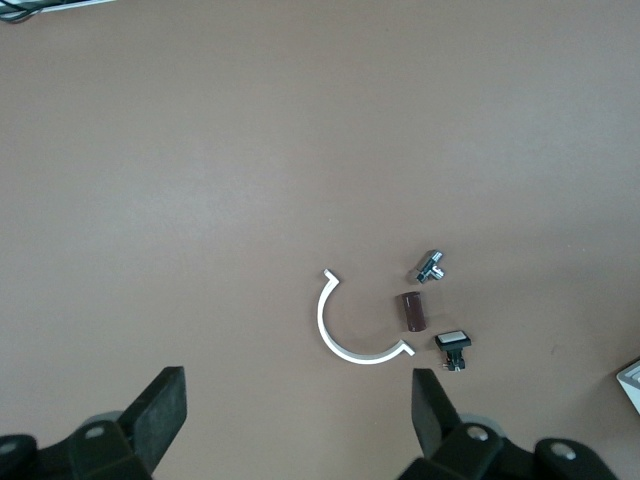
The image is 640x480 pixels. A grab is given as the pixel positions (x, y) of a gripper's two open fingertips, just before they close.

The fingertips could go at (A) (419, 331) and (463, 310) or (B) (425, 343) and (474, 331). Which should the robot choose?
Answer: B

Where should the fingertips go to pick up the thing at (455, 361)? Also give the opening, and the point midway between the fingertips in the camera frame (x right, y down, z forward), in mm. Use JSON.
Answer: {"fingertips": [[432, 352], [473, 340]], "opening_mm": 73, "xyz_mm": [219, 173, 651]}

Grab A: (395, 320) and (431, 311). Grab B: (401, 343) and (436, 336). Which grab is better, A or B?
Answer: A

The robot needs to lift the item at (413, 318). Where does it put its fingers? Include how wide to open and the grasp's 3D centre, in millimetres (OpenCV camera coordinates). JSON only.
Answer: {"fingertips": [[398, 313], [426, 308]], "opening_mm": 48, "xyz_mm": [150, 111, 649]}

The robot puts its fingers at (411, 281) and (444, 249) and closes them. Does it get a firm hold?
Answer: Yes

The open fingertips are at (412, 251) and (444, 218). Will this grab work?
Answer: No

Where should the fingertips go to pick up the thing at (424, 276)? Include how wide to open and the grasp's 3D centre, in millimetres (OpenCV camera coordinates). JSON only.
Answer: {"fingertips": [[418, 258], [445, 279]], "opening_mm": 58, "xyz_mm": [181, 41, 645]}

